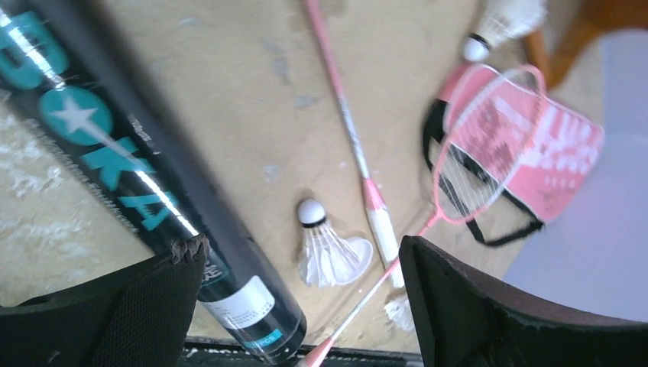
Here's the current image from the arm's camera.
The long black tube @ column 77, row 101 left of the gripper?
yes
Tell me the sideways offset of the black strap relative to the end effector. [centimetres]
right: 13.0 cm
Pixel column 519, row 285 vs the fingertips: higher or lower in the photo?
lower
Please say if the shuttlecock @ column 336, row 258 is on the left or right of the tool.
right
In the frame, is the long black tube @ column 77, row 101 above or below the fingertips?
above
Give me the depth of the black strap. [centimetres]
38.6 cm
